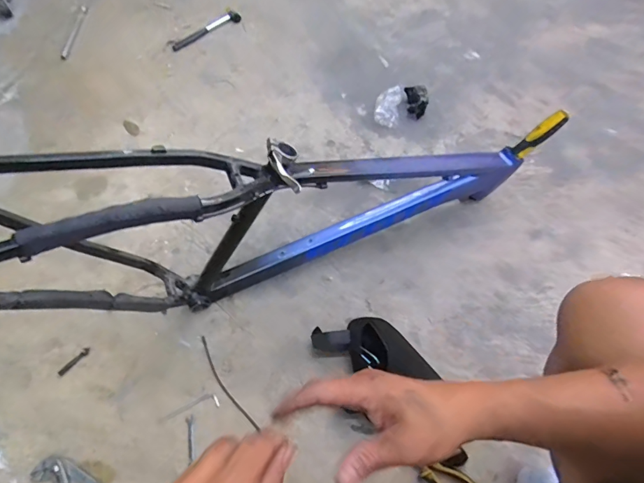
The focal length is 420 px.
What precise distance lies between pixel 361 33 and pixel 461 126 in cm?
47.2

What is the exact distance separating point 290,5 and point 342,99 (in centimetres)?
50.3

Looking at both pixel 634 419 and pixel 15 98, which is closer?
pixel 634 419

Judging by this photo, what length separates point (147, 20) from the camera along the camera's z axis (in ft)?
4.37

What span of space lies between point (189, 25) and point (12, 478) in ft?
4.26

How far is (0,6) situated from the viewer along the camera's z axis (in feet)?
4.41

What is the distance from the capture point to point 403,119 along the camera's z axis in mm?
1113

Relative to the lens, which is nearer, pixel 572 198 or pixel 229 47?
pixel 572 198

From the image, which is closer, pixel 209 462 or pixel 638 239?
pixel 209 462

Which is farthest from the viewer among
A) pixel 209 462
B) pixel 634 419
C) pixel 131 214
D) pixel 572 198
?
pixel 572 198

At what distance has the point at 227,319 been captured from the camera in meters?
0.84

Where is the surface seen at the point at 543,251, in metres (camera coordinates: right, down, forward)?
(0.473, 0.023, 0.947)

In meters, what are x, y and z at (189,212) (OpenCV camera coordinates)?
(-0.175, -0.038, 0.537)

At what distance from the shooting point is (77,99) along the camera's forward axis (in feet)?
3.83

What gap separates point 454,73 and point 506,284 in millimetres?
655

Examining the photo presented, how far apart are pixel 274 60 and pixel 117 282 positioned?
0.79 m

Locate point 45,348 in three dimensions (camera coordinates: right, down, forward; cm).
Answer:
(-56.4, 21.9, 80.4)

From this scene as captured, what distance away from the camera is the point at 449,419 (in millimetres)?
336

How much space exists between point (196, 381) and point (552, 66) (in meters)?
1.22

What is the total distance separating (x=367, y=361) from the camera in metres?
0.78

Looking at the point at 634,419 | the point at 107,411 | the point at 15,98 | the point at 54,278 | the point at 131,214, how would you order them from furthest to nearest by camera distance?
1. the point at 15,98
2. the point at 54,278
3. the point at 107,411
4. the point at 131,214
5. the point at 634,419

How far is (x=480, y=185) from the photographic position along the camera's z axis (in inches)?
36.08

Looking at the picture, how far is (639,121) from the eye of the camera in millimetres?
1159
